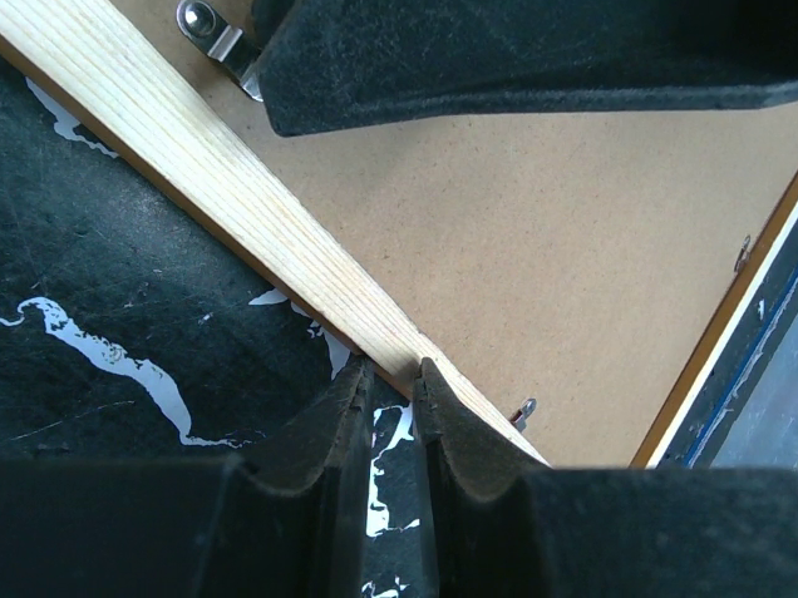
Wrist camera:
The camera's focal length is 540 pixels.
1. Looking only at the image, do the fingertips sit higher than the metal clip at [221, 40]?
No
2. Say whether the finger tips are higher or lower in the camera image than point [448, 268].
Lower
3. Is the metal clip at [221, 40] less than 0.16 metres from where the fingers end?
Yes
